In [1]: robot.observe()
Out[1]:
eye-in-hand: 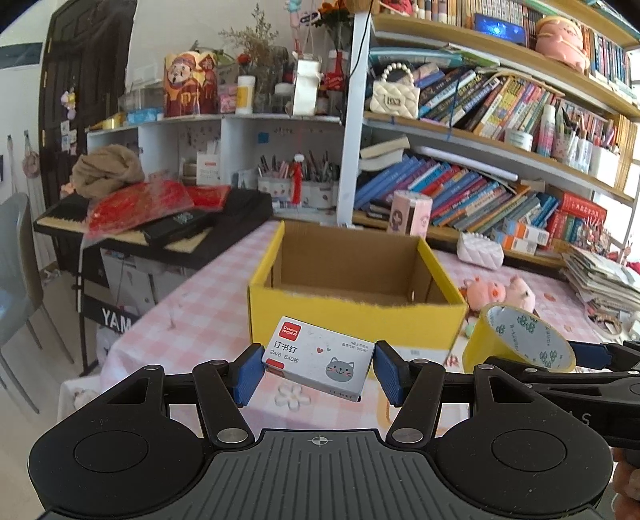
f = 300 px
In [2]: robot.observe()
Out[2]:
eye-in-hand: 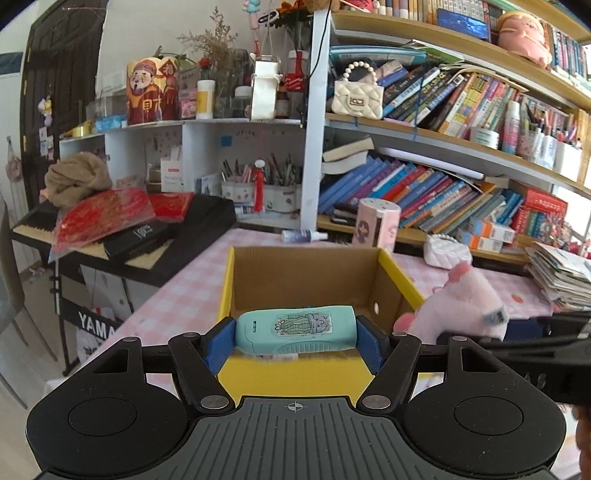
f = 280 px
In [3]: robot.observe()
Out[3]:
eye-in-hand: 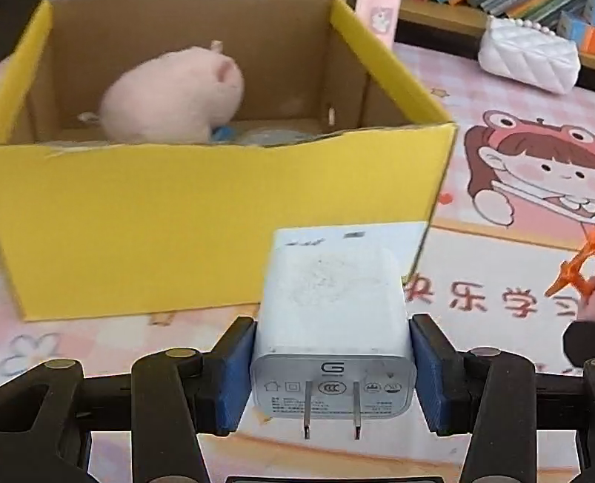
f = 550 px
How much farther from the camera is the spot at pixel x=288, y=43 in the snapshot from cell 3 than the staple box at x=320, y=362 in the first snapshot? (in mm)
294 millimetres
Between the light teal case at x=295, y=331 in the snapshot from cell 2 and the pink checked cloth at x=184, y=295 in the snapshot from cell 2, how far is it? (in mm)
396 millimetres
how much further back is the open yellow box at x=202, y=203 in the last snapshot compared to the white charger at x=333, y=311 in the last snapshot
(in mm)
124 millimetres
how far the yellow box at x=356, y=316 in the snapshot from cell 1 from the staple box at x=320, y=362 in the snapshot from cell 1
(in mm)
176 millimetres
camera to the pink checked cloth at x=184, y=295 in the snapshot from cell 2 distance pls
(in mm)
464 millimetres
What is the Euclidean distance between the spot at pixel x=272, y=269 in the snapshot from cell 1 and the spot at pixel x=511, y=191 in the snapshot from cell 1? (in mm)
747 millimetres
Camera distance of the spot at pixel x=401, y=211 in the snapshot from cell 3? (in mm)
298 millimetres
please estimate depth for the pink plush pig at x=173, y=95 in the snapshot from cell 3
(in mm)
355 millimetres
